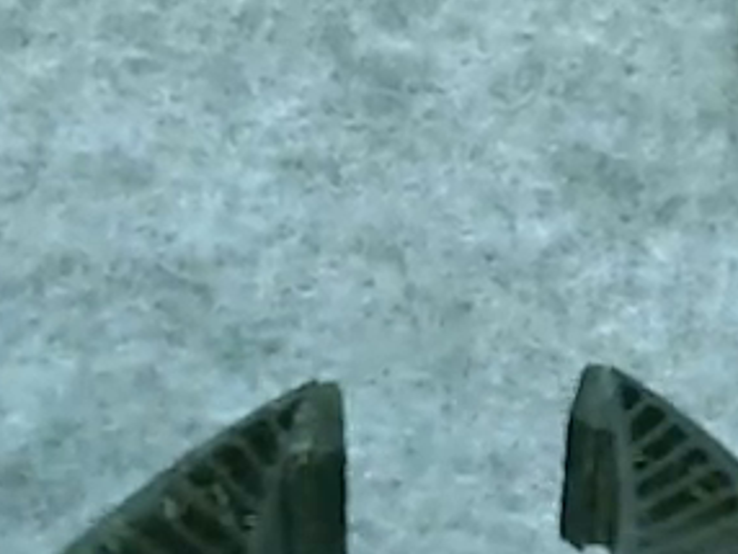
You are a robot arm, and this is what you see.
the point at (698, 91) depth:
15.1 cm.
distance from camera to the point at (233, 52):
14.4 cm.
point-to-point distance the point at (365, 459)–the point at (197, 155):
4.2 cm.
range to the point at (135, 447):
13.9 cm.
